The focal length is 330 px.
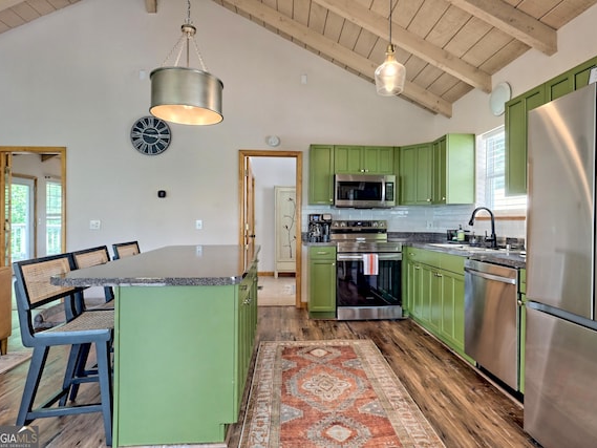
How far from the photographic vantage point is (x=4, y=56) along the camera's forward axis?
4.18 metres

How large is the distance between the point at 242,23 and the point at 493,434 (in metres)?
4.93

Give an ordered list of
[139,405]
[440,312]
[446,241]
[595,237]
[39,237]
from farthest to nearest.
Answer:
[39,237], [446,241], [440,312], [139,405], [595,237]

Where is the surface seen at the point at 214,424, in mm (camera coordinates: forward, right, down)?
(1638, -416, 996)

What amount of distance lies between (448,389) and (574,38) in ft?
8.84

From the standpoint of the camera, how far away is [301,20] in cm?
388

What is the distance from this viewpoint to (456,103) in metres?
4.03

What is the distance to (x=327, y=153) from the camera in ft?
13.6

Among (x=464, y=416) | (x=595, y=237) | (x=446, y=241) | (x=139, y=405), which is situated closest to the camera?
(x=595, y=237)

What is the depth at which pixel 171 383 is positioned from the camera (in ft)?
5.29

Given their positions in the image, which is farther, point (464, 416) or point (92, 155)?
point (92, 155)

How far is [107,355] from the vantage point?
64.7 inches

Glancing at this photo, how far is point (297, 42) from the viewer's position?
4.35 m

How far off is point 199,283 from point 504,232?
2.93 m

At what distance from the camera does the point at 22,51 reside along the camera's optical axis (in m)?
4.20

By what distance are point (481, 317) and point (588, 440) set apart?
1085 mm

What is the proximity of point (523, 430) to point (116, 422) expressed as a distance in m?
2.13

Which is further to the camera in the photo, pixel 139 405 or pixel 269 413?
pixel 269 413

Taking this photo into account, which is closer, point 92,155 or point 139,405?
point 139,405

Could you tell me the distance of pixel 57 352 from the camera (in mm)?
2860

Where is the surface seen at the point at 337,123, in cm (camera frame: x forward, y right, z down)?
(442, 53, -137)

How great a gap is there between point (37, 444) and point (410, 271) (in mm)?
3366

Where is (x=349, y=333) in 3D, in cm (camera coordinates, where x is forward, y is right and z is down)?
(336, 53, 112)
